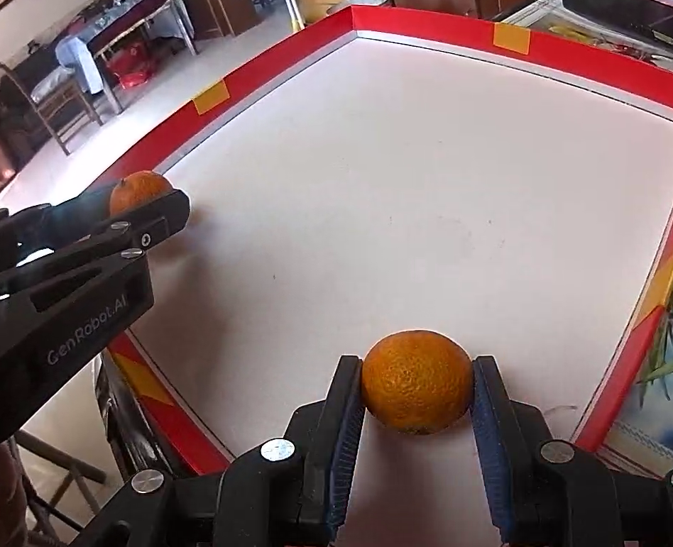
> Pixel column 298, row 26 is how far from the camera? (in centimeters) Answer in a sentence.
The distance between the lens and pixel column 298, row 26 is 209.1 cm.
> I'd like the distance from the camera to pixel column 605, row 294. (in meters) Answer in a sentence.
The camera is separated from pixel column 605, row 294 by 0.133 m.
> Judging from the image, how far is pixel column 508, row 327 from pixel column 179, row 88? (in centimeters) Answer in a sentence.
The real-world distance between pixel column 508, row 327 and pixel column 179, row 88 is approximately 316.7 cm.
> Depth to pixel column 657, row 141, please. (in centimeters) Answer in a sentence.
From the lens, pixel column 657, row 141 is about 16.6 cm away.
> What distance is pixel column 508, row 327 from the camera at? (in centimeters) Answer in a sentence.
The range from the camera to pixel column 508, row 327 is 13.9 cm.
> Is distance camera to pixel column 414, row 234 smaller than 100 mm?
No.
